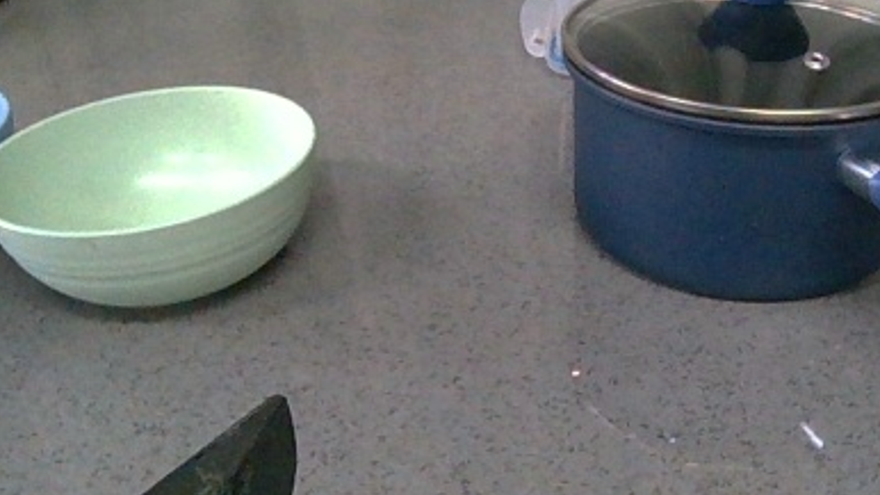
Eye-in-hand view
[request] Along the viewing direction, how far away is the green bowl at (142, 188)? Report lengths in cm. Just the number.
[reply] 44
[request] From the jaws, how far left or right is the green bowl? Report lengths in cm. Just the number. Count right as positive.
[reply] -22
